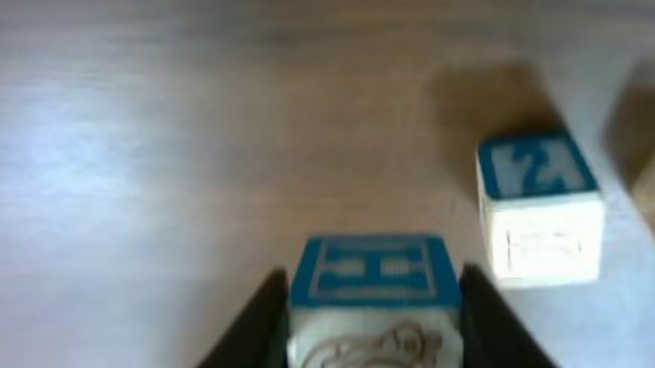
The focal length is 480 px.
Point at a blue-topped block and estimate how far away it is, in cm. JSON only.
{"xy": [375, 270], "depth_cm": 9.0}
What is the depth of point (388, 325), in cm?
7.9
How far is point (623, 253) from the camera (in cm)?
17.5
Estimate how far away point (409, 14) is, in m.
0.13
